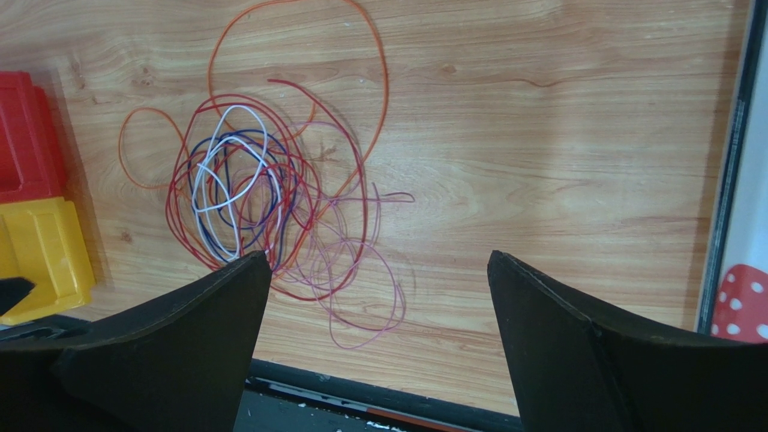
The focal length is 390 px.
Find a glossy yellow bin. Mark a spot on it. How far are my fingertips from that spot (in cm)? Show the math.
Where the fingertips would meet: at (377, 259), depth ~ 14.9 cm
Glossy yellow bin: at (44, 255), depth ~ 39.8 cm
Ahead = object depth - fingertip depth = 39.8 - 14.9 = 24.9 cm
Right of the fingertips ~ -34.8 cm
Down from the fingertips ~ 2.6 cm
Straight-line distance = sqrt(ahead**2 + right**2 + down**2) = sqrt(24.9**2 + (-34.8)**2 + 2.6**2) = 42.9 cm
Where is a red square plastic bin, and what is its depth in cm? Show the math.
Pixel: (33, 179)
Opposite edges: (32, 84), (32, 199)
Span in the image = 199 - 84 = 115 px
True span ~ 11.4 cm
Distance = focal length * true span / span in the image = 390 * 11.4 / 115 = 38.7 cm
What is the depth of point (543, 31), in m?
0.234
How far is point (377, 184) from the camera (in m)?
0.297
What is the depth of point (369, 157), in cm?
29.4
